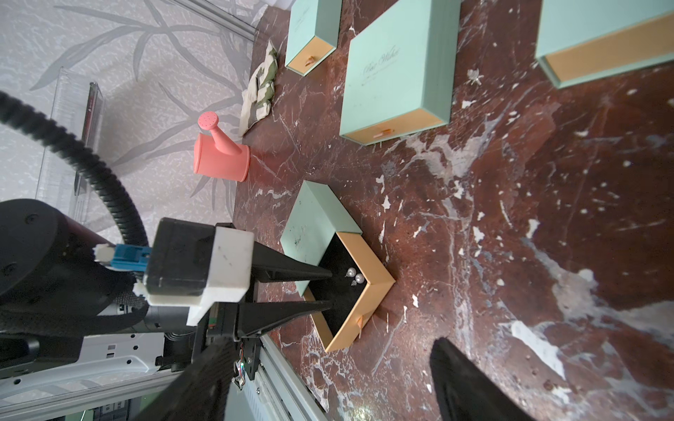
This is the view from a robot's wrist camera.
gripper close to the mint-green drawer-style jewelry box at x=314, y=15: should it move right or left to back off?
Options: right | left
right
Does the mint-green cardboard box at x=319, y=216 fall inside a 20 inches radius around the gripper's fingertips?
Options: Yes | No
Yes
Toward the mint-green drawer-style jewelry box at x=314, y=15, does the mint-green cardboard box at x=319, y=216 need to move up or down in the image?
Options: down | up
up
